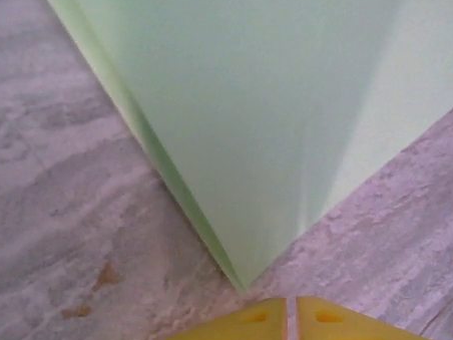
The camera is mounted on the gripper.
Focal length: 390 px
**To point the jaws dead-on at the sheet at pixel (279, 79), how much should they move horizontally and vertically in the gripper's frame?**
left: 0.1 in, up: 2.1 in

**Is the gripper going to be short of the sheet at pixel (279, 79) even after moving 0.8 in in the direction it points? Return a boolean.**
false

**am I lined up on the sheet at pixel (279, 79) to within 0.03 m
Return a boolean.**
false

